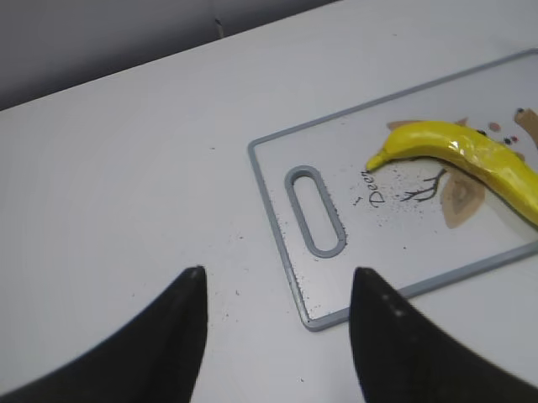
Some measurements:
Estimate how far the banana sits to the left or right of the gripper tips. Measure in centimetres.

17.6 centimeters to the right

